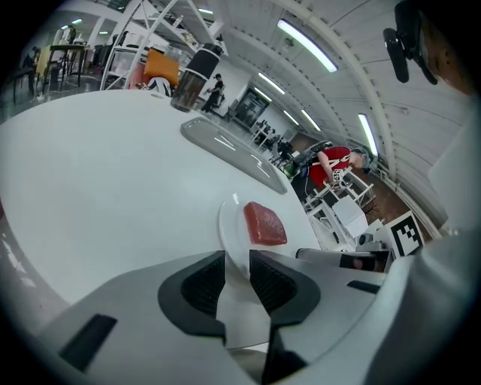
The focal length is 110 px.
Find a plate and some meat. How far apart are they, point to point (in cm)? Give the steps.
Plate: pixel (228, 220), depth ≈ 13.8 cm
Meat: pixel (264, 225), depth ≈ 14.9 cm
Gap across the image ≈ 4.9 cm
Depth gap = 14.9 - 13.8 = 1.1 cm
Distance = √(gap across the image² + depth gap²) = √(4.9² + 1.1²) = 5.0 cm
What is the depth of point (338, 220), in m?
0.98
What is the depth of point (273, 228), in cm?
15.6
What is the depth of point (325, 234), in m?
1.03
